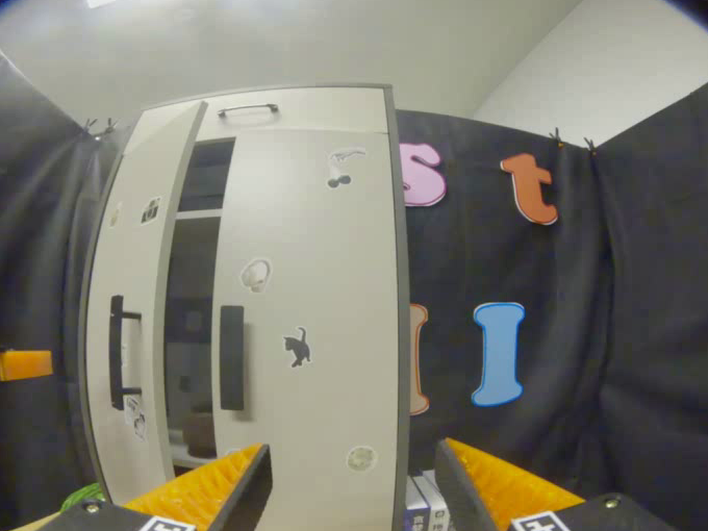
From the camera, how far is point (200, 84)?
163.7cm

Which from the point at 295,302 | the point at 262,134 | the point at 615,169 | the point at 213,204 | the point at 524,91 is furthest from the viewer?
the point at 524,91

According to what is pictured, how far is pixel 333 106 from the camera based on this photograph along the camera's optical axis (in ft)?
1.868

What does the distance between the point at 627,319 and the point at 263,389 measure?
1.042 m

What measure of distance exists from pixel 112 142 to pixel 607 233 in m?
1.681

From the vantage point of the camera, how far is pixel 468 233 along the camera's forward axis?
87.4cm

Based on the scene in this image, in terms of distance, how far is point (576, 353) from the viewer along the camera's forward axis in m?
0.797

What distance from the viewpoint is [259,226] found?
482mm

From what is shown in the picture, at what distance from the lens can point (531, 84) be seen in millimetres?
1473

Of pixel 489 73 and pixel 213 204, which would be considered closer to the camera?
pixel 213 204

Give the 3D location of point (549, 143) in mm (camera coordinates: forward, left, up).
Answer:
(1009, -710, 540)

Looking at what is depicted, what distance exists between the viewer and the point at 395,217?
1.635 feet

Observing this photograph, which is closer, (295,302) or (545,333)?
(295,302)

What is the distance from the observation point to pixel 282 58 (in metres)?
1.602

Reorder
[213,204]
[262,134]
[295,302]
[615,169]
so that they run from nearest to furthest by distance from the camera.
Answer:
[295,302], [262,134], [213,204], [615,169]

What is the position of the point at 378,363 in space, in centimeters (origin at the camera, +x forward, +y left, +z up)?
(43.6, -3.4, -15.2)

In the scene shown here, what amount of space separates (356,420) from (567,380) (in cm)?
74.5

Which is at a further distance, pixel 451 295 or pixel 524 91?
pixel 524 91

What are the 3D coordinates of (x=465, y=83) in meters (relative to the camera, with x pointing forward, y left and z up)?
(1.896, -0.754, 1.449)

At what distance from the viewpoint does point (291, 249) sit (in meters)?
0.475

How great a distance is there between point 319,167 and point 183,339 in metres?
0.551

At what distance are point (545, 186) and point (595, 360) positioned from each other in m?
0.647

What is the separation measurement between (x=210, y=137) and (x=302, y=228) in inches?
11.04
